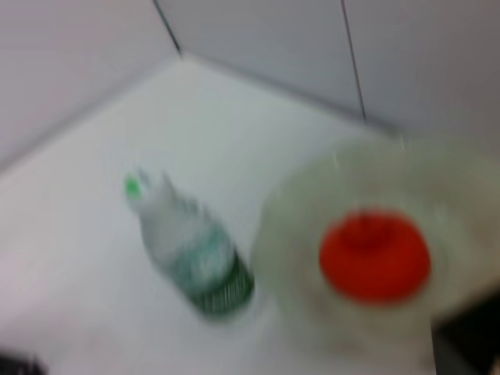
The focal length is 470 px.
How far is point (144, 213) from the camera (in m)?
0.32
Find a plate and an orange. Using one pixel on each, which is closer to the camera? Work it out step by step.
Plate: at (305, 211), depth ≈ 42.9 cm
Orange: at (375, 258), depth ≈ 35.8 cm
Comparison: 35.8 < 42.9
Closer: orange
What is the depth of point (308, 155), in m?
0.52
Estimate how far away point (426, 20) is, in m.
0.39
